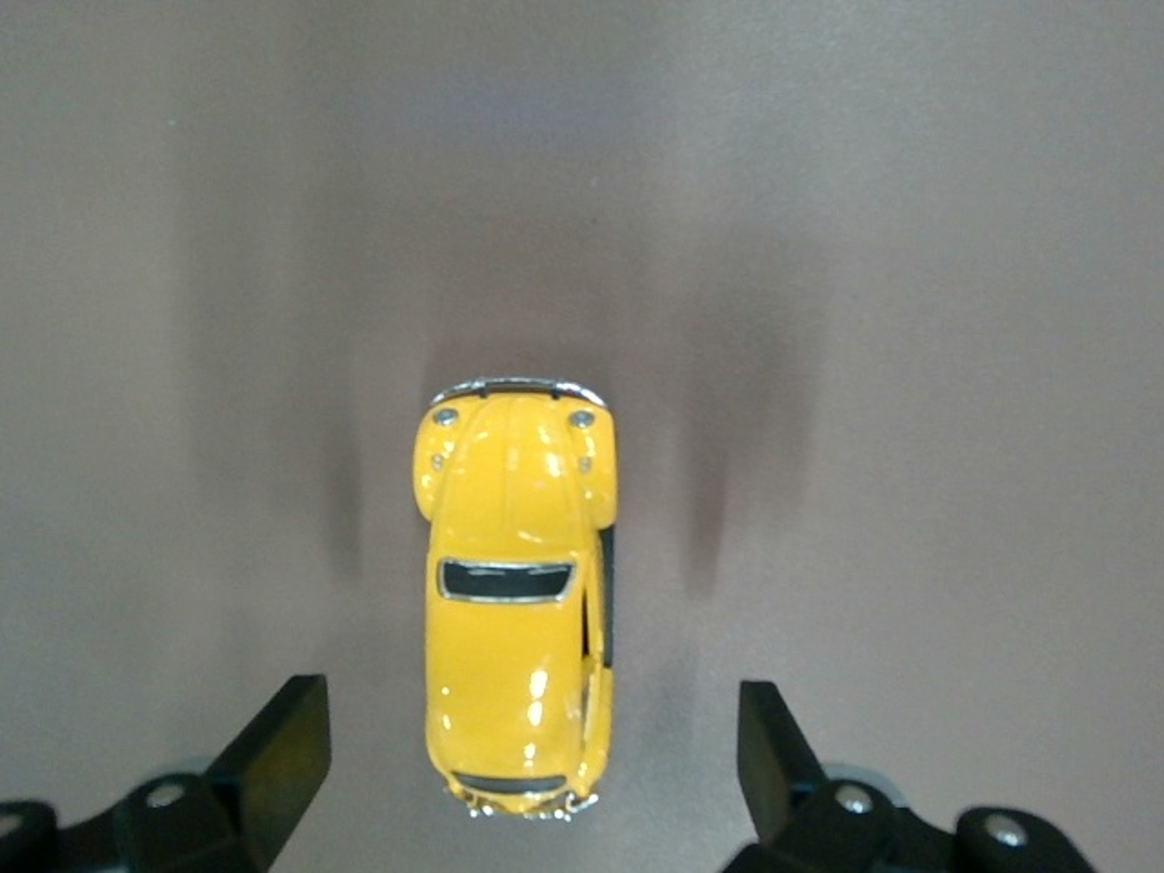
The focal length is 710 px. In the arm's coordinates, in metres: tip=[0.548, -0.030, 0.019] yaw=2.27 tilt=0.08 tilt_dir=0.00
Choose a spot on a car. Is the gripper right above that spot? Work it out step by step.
Car: pixel (515, 610)
Going straight down, the gripper lands at: (540, 695)
Error right in the image: about -0.003 m
Error up in the image: about 0.026 m
Image right, in the arm's axes = (cos(yaw), sin(yaw)) = (cos(2.27), sin(2.27)) = (-0.644, 0.765)
Image up, in the arm's axes = (-sin(yaw), cos(yaw)) = (-0.765, -0.644)
Move = error right * image right + error up * image up = -0.003 * (-0.644, 0.765) + 0.026 * (-0.765, -0.644) = (-0.018, -0.019) m
Target = tip + move = (0.548, -0.030) + (-0.018, -0.019) = (0.530, -0.049) m
Distance to move = sqrt((-0.018)^2 + (-0.019)^2) = 0.026 m
Lined up (within 0.02 m)? 0.026 >= 0.02, so no
